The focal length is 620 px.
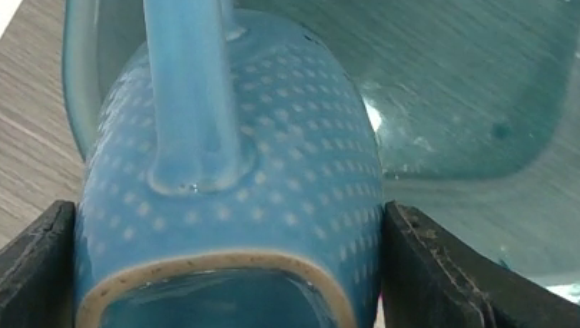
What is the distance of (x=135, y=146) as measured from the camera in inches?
4.46

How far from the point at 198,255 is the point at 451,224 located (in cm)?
23.4

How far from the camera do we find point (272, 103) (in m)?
0.12

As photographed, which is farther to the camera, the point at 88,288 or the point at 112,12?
the point at 112,12

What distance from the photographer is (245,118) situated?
0.376 ft

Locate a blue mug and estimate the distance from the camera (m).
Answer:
(294,126), 0.118 m

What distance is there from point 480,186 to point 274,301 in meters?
0.22

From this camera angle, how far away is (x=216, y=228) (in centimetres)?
10.1

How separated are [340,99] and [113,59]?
114mm

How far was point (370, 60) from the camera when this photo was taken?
0.30 meters

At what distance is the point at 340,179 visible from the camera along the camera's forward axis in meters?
0.12

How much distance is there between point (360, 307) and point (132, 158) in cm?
4.9

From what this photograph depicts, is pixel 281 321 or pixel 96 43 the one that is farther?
pixel 96 43

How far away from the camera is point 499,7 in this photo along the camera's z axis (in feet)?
0.98

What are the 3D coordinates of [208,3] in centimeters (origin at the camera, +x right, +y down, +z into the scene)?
(-1.5, -2.9, 11.0)

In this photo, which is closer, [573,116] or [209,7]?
[209,7]

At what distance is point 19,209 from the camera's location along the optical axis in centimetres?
31.0

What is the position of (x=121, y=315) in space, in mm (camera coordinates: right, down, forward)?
(-30, 26, 107)
